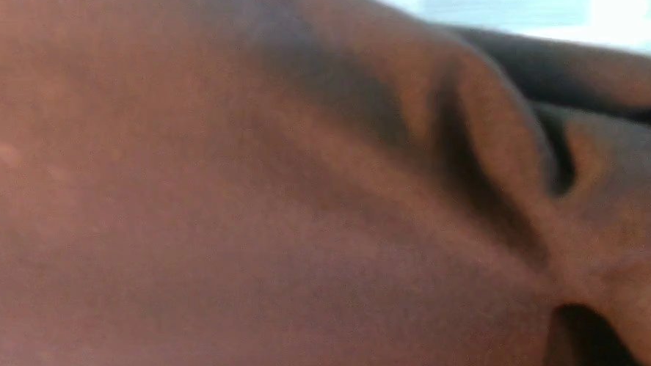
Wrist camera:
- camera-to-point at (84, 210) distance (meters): 0.125
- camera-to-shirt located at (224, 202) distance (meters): 0.121
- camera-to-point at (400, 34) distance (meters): 0.116
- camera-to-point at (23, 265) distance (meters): 0.128
